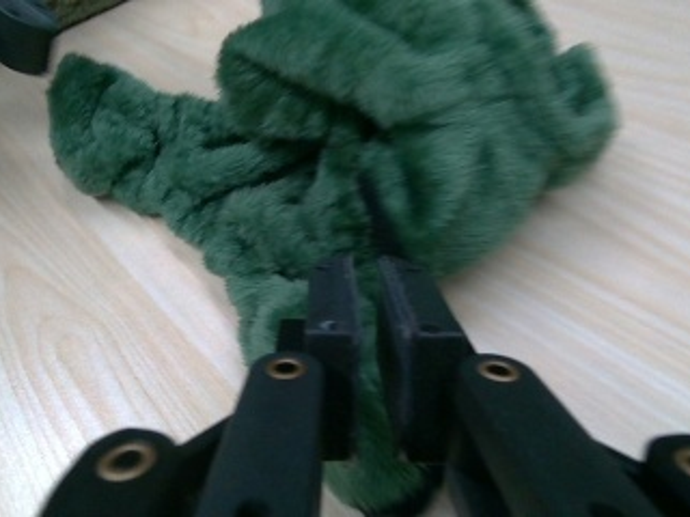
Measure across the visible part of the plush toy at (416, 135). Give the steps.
Physical size ≈ 13.7 cm
Opposite edges: (229, 293), (544, 28)
Size in pixels = √((544 - 229)² + (293 - 28)²) = 412 px
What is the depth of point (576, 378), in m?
0.152
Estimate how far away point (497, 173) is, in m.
0.136
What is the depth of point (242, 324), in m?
0.152
